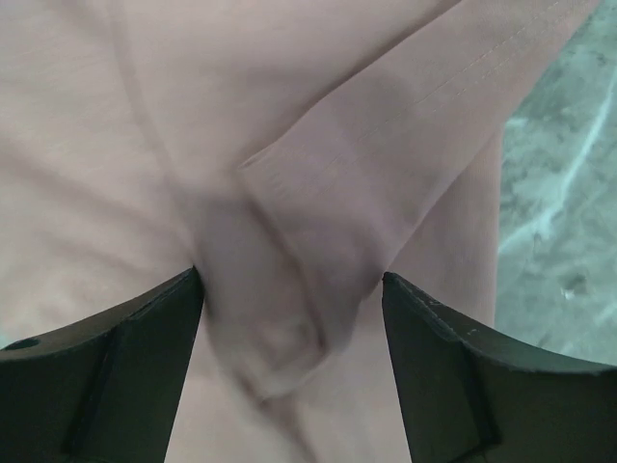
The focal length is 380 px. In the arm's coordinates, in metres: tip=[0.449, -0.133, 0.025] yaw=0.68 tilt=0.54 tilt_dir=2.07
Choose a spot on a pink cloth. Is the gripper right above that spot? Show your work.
Pink cloth: at (296, 149)
Spot straight below the gripper: (291, 276)
Gap right in the picture ≈ 0.002 m
Gap up in the picture ≈ 0.050 m
Picture right, in the arm's axes = (cos(yaw), sin(yaw)) = (cos(0.68), sin(0.68)) = (0.778, 0.629)
Picture up, in the arm's axes = (-sin(yaw), cos(yaw)) = (-0.629, 0.778)
Move = gap right × picture right + gap up × picture up = 0.002 × (0.778, 0.629) + 0.050 × (-0.629, 0.778) = (-0.030, 0.040) m
Goal = tip + move = (0.449, -0.133) + (-0.030, 0.040) = (0.419, -0.093) m
Length of the move = √((-0.030)² + 0.040²) = 0.050 m
Lined up (within 0.02 m)? 0.050 ≥ 0.02, so no
